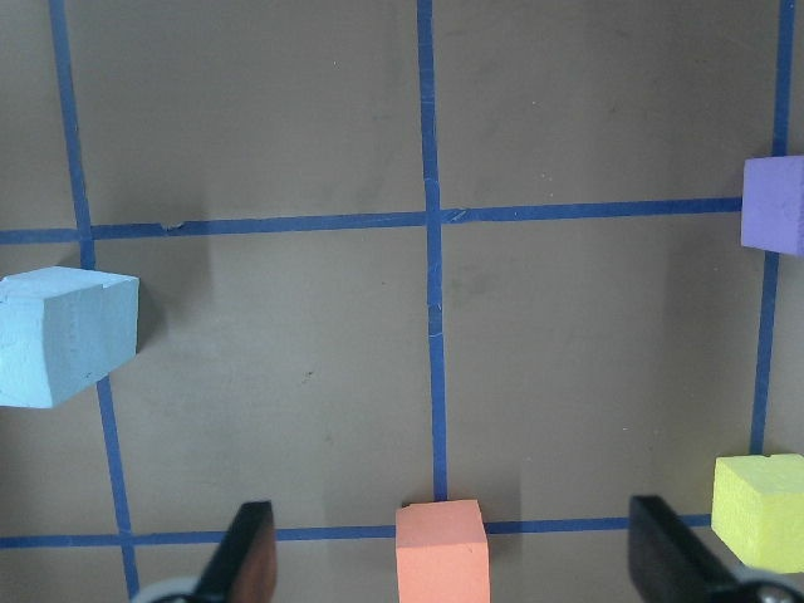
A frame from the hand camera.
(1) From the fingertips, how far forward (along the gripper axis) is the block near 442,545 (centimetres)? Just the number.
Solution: 21.1
